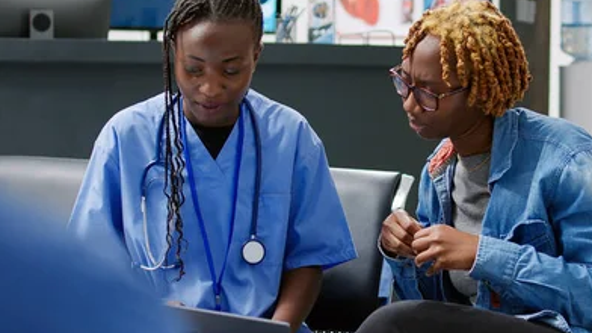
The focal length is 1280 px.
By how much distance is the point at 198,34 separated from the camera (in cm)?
218

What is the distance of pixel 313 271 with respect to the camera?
2.21 meters

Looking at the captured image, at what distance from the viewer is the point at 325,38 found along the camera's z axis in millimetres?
5110

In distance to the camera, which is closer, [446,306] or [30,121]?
[446,306]

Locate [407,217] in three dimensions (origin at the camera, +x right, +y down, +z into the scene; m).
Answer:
(0.19, 0.09, 2.15)

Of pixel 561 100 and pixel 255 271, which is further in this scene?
pixel 561 100

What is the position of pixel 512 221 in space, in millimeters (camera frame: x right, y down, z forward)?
(361, 92, 2127)

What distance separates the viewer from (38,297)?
13.5 inches

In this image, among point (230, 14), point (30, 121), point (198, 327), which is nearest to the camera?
point (198, 327)

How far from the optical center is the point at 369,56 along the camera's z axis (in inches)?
159

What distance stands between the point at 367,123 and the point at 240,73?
6.35ft

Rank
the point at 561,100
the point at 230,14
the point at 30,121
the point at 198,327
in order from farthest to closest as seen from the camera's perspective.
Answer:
1. the point at 561,100
2. the point at 30,121
3. the point at 230,14
4. the point at 198,327

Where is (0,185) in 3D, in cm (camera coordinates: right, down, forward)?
(-9, 1, 38)

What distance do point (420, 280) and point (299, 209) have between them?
0.25m

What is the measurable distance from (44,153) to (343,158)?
37.6 inches

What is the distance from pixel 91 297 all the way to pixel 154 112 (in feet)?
6.37

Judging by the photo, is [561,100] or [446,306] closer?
[446,306]

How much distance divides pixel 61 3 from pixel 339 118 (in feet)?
3.81

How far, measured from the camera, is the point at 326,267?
2237 millimetres

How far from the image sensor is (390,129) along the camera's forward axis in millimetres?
4127

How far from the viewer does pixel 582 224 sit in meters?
2.08

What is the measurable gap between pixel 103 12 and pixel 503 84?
2.65 m

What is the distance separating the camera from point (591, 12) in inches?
279
